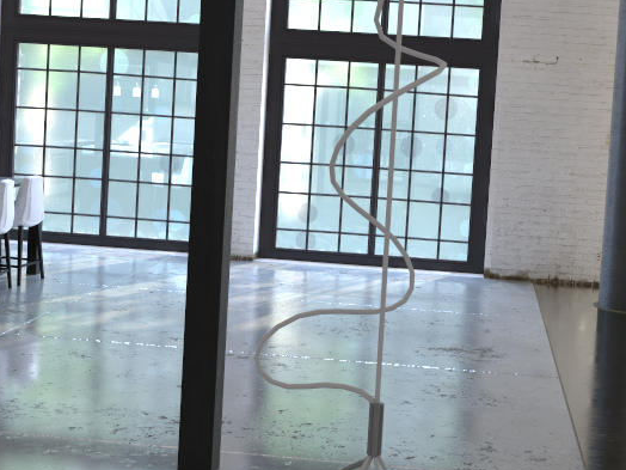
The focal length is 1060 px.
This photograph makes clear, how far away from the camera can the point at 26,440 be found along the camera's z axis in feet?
17.7

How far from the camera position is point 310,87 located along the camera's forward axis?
11.5 meters

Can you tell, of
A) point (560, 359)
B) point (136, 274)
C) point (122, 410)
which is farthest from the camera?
point (136, 274)

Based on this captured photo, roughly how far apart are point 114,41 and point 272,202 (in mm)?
2490

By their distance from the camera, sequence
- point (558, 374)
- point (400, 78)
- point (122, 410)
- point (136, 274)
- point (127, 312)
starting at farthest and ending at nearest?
1. point (400, 78)
2. point (136, 274)
3. point (127, 312)
4. point (558, 374)
5. point (122, 410)

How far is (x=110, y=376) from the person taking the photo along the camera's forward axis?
21.7 feet

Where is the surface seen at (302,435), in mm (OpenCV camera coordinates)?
(-48, 1040, 5611)

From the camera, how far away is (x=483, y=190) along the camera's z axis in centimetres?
1127

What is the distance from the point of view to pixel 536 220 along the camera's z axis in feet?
35.9

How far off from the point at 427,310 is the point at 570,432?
339cm

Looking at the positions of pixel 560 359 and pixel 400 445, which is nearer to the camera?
pixel 400 445

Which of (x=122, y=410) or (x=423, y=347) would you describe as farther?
(x=423, y=347)

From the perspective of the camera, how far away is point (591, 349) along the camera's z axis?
792 cm

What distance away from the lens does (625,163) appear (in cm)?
940

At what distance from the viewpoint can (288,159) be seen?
11.6 meters

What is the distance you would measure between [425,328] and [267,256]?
362 centimetres

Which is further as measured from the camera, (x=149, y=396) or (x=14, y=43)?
(x=14, y=43)

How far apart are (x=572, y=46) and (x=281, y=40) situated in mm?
3118

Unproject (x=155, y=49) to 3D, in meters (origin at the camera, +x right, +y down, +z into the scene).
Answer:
(-1.72, -2.03, 11.67)

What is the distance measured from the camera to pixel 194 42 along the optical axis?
456 inches

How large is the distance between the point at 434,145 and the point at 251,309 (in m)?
3.45

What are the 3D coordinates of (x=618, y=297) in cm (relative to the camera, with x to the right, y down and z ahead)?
(278, 57, 953)

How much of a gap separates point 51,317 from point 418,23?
204 inches
